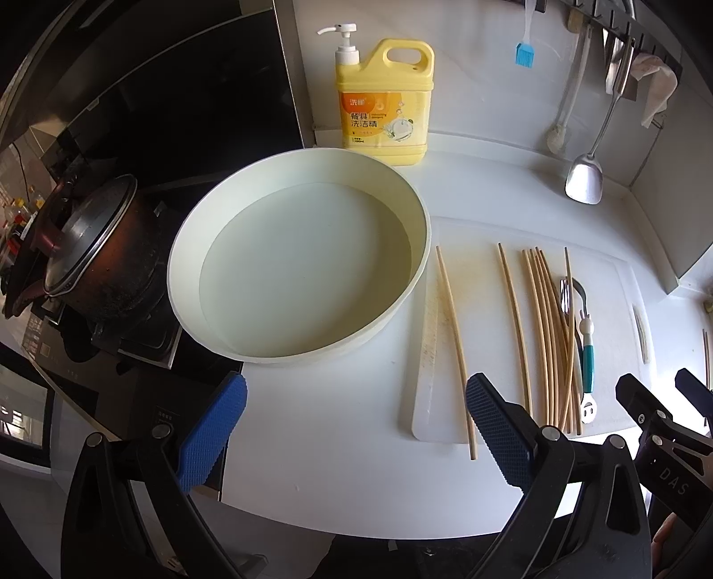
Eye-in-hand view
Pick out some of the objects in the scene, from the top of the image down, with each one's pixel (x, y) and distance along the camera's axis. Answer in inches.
yellow detergent bottle: [384, 102], 12.0 in
wooden chopstick: [540, 281], 10.8 in
wooden chopstick: [577, 387], 8.4 in
wooden chopstick: [570, 428], 7.6 in

